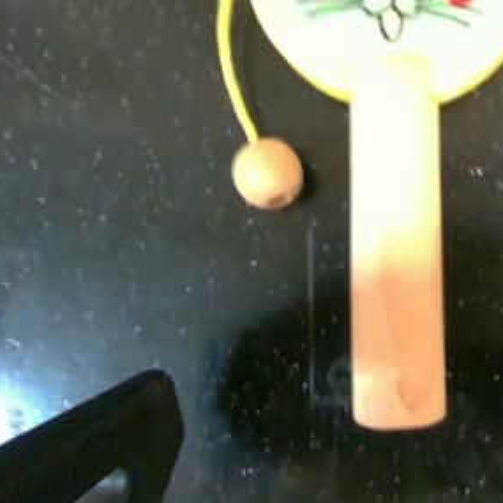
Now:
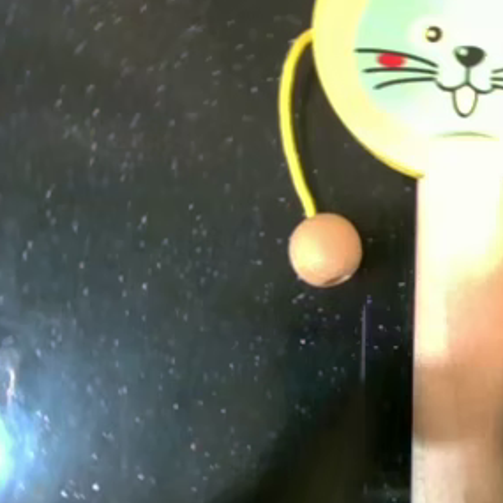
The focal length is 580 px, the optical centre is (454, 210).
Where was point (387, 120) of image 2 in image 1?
[318, 47]
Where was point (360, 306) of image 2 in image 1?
[306, 228]
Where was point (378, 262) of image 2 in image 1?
[321, 187]
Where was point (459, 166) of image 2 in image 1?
[388, 87]
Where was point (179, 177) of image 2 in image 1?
[129, 113]
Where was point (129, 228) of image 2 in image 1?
[85, 164]
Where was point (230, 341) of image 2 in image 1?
[185, 266]
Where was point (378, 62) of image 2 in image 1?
out of view
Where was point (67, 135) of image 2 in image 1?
[20, 77]
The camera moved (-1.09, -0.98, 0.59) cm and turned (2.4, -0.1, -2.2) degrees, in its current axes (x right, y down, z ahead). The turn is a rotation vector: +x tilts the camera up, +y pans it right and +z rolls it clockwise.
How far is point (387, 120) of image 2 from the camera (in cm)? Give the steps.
In image 1: (318, 47)
Lens distortion: small
Without the rotation = (318, 47) rotated by (-2.4, 0.1, 2.2) degrees = (326, 68)
Shift in x = 326 − 387 = -61 px
Pixels from centre = 326 − 454 = -128 px
Depth = (focal length × move right − pixels from centre × move ahead) / shift = (580 × (-1.09) − (-128) × 0.59) / (-61) = (-632.2 − (-75.52)) / (-61) = -556.68 / (-61) = 9.1 cm
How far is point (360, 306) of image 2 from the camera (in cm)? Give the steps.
In image 1: (306, 228)
Lens distortion: small
Without the rotation = (306, 228) rotated by (-2.4, 0.1, 2.2) degrees = (306, 247)
Shift in y = 247 − 306 = -59 px
Pixels from centre = 247 − 210 = 37 px
Depth = (focal length × move down − pixels from centre × move ahead) / shift = (580 × (-0.98) − 37 × 0.59) / (-59) = (-568.4 − 21.83) / (-59) = -590.23 / (-59) = 10.0 cm
